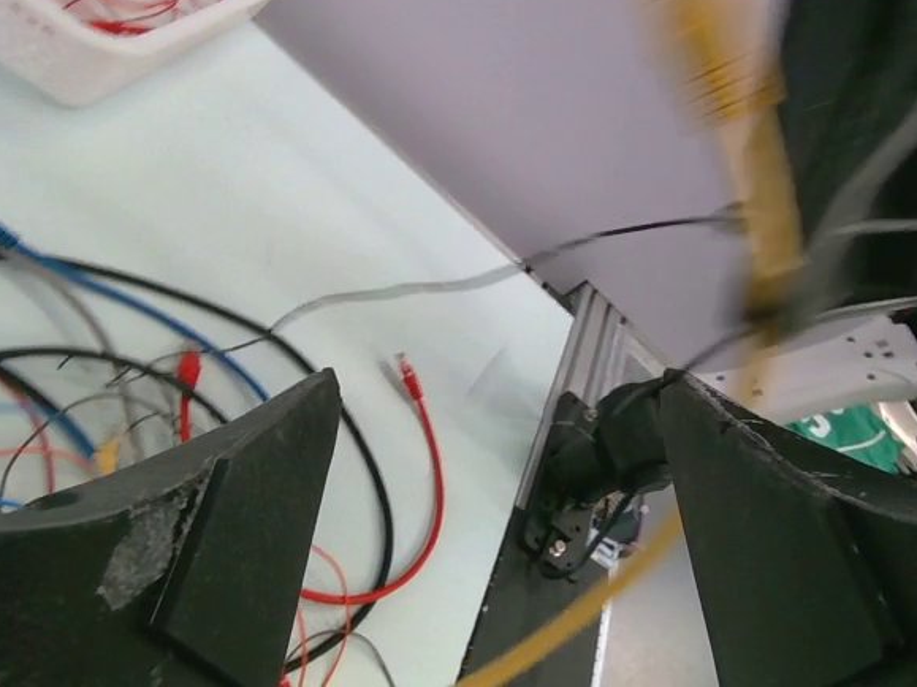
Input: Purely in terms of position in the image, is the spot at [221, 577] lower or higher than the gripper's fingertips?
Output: Lower.
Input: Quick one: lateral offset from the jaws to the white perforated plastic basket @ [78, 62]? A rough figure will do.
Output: 288 millimeters left.
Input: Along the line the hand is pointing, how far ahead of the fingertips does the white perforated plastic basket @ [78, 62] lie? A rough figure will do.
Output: 318 millimeters.
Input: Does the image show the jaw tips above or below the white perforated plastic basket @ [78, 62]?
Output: Below.
